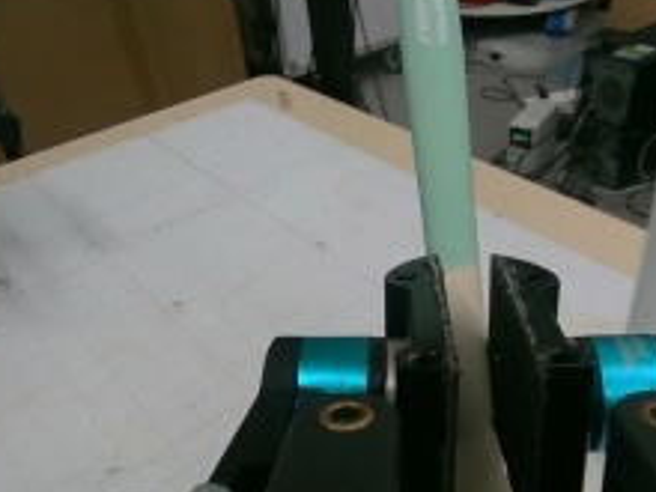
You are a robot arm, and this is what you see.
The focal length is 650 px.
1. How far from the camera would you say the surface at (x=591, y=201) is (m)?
1.729 meters
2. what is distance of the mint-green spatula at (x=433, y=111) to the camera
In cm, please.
11.9 centimeters
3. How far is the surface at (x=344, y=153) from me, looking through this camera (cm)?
65.6 centimeters
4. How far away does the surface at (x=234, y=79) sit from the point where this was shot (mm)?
2219 millimeters
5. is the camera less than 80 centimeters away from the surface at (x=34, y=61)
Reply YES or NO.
NO
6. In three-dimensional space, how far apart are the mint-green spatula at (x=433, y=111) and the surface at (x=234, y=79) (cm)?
218.8 centimeters
